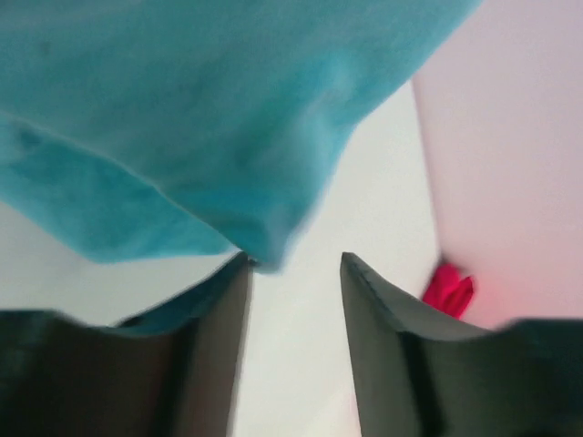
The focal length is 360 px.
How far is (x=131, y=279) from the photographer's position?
0.186m

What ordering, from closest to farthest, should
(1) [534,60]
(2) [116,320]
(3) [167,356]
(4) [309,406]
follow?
(3) [167,356] → (2) [116,320] → (1) [534,60] → (4) [309,406]

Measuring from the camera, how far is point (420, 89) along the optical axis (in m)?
0.335

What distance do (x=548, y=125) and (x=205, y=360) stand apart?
322 mm

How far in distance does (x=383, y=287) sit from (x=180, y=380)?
0.062m

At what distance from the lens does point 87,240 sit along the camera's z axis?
16.3 cm

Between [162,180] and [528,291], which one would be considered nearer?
[162,180]

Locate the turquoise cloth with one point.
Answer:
[200,109]

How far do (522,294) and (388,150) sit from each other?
0.874ft

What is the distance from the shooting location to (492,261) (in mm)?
431

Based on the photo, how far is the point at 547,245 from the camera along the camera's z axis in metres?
0.365

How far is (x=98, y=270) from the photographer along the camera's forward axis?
175 mm

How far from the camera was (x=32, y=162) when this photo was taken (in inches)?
5.67

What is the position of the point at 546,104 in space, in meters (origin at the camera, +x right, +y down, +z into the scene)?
(0.197, -0.092, 0.277)

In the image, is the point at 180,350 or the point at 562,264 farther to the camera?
the point at 562,264

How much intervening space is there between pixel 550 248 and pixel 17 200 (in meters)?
0.440

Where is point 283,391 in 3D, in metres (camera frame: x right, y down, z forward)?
(-0.010, 0.143, 0.298)

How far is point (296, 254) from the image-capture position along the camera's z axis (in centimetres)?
27.8
